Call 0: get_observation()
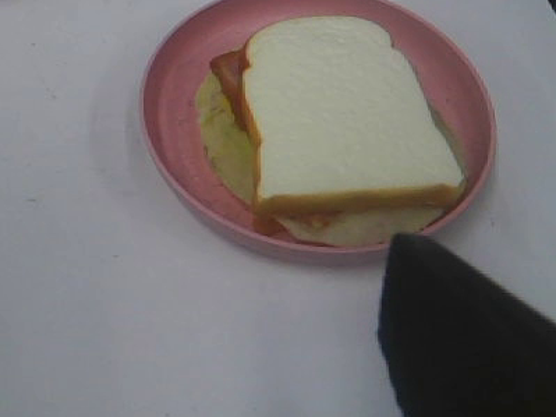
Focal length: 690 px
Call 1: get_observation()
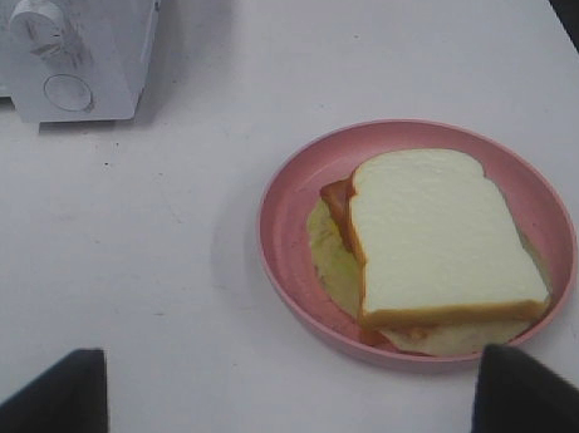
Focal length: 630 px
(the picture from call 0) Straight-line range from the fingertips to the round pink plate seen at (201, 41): 366 mm.
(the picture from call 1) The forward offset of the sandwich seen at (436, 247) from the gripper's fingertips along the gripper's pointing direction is 252 mm.
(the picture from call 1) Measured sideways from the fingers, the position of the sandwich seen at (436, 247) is 95 mm right.
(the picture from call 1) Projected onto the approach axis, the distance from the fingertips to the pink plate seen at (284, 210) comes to 333 mm.
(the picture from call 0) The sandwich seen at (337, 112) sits 286 mm from the gripper's fingertips.
